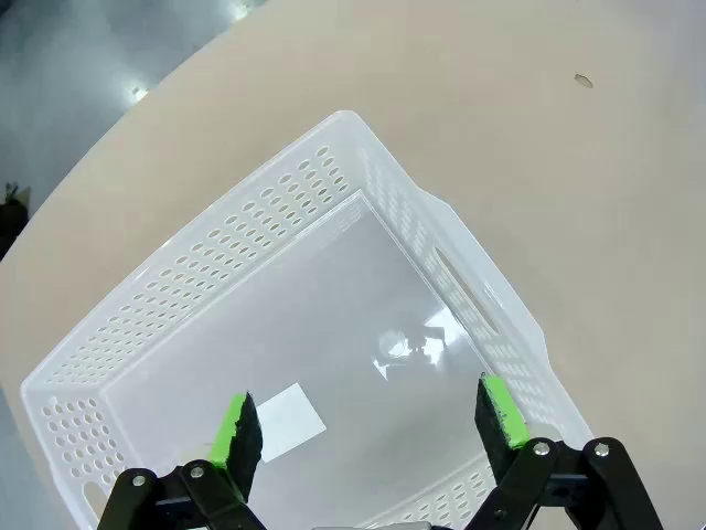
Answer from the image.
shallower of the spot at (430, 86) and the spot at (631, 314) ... the spot at (631, 314)
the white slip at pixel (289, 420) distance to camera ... 24.4 centimetres
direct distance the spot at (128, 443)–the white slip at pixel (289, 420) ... 14.1 centimetres
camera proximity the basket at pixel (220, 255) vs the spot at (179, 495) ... the spot at (179, 495)
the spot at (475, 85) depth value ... 25.5 centimetres
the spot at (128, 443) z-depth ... 25.9 centimetres
